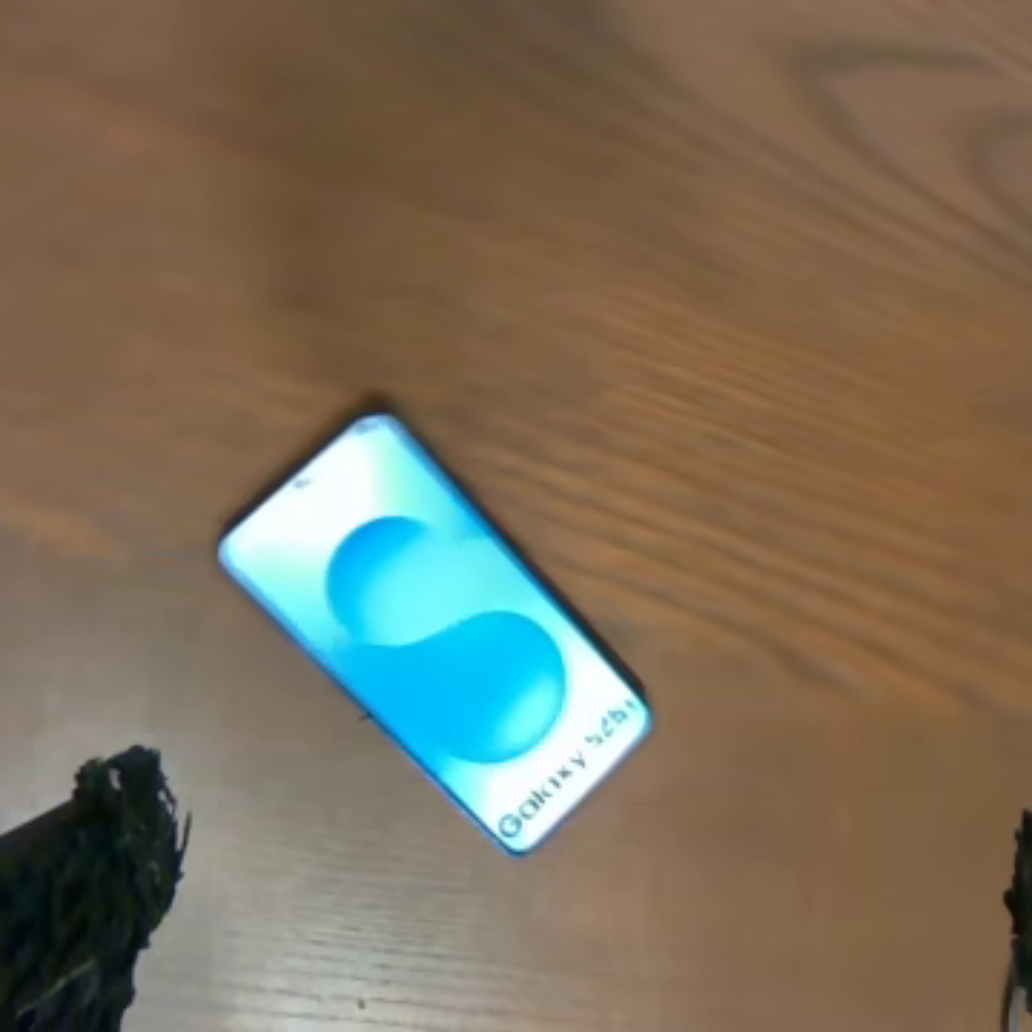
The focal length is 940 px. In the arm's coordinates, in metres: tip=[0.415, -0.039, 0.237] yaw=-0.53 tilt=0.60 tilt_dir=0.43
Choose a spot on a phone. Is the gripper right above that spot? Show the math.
Phone: at (371, 557)
Where the gripper would land: (332, 632)
Offset right in the picture ≈ 0.013 m
Offset up in the picture ≈ 0.026 m
Picture right, in the arm's axes = (cos(yaw), sin(yaw)) = (cos(-0.53), sin(-0.53)) = (0.863, -0.506)
Picture up, in the arm's axes = (-sin(yaw), cos(yaw)) = (0.506, 0.863)
Move = offset right * picture right + offset up * picture up = 0.013 * (0.863, -0.506) + 0.026 * (0.506, 0.863) = (0.024, 0.016) m
Target = tip + move = (0.415, -0.039) + (0.024, 0.016) = (0.439, -0.023) m
Length of the move = sqrt(0.024^2 + 0.016^2) = 0.029 m
Lined up (within 0.02 m)? 0.029 >= 0.02, so no
